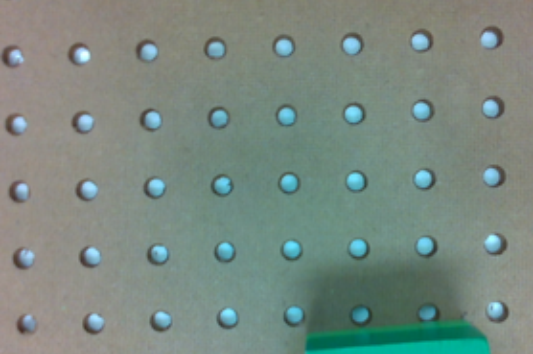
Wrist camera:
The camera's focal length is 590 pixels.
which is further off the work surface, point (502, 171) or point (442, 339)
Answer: point (442, 339)
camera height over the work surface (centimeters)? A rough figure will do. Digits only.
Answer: 22
